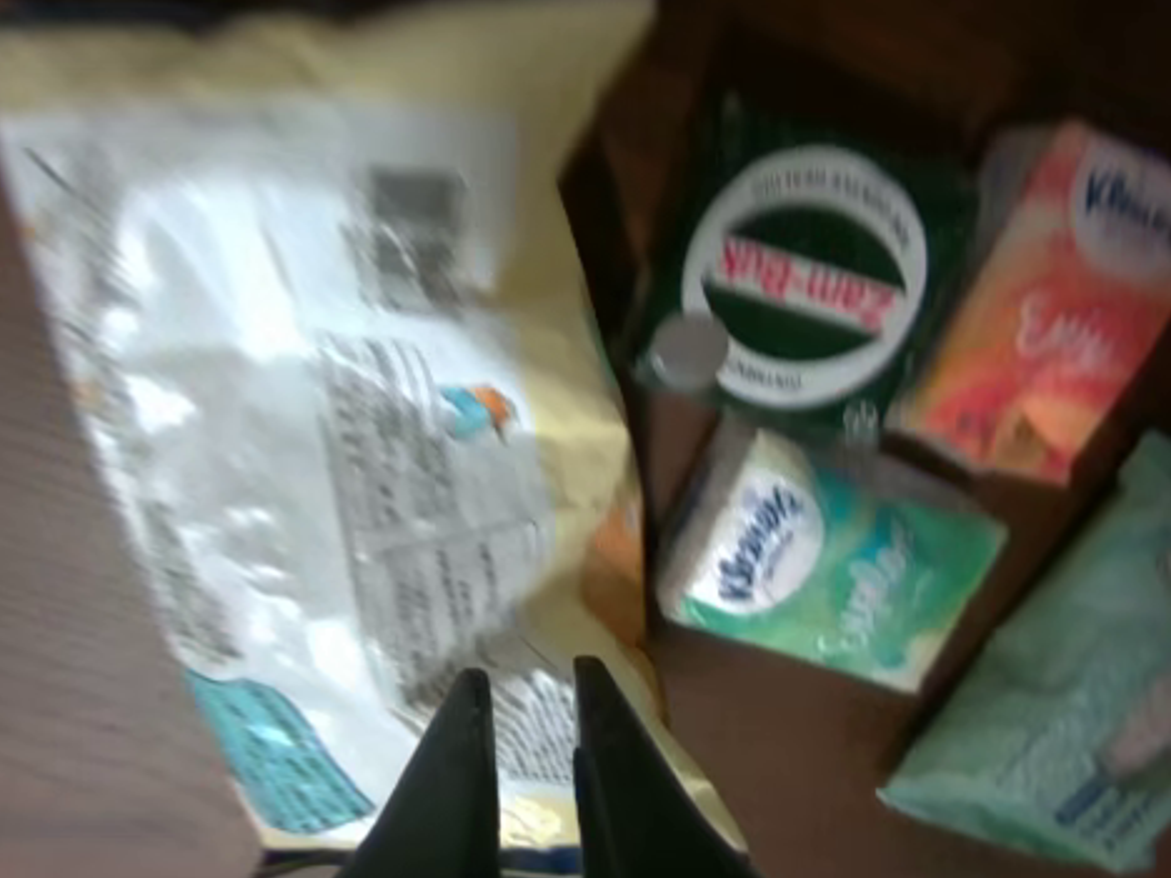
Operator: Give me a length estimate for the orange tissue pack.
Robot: about 0.076 m
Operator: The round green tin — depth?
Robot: about 0.175 m
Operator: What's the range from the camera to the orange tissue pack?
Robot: about 0.180 m
